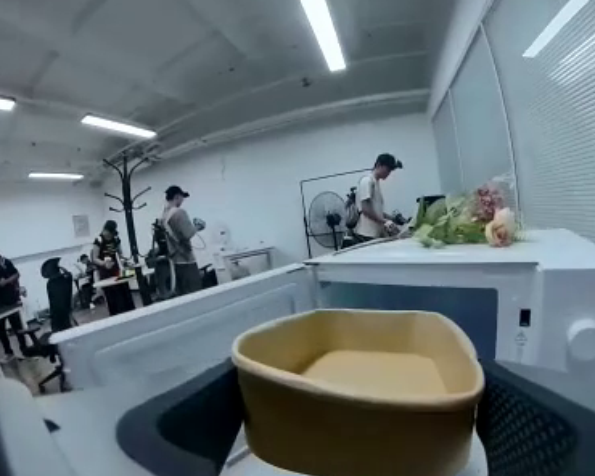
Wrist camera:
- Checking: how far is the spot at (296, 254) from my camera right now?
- about 487.8 cm
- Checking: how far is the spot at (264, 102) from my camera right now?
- about 463.8 cm
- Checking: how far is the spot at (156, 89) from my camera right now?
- about 421.3 cm
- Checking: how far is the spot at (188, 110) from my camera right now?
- about 521.8 cm
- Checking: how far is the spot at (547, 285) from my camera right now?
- about 16.9 cm
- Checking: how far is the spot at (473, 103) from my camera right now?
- about 176.6 cm
